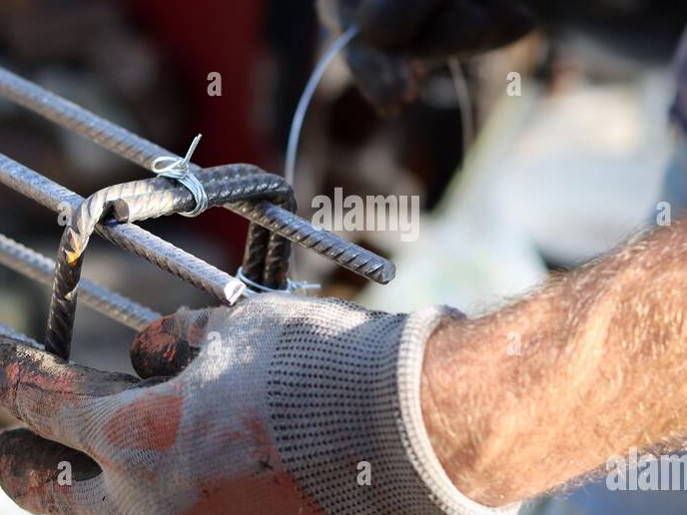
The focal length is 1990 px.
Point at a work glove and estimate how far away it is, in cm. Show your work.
Location: (239, 439)
Endpoints: (1, 435), (515, 509)
Apparent size = √((515 − 1)² + (509 − 435)²) = 519 px
Actual size ≈ 19.5 cm
Distance from the camera = focal length × actual size ÷ apparent size = 1990 × 19.5 ÷ 519 = 74.8 cm
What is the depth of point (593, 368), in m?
0.74
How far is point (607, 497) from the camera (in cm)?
117.9
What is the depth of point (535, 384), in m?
0.74
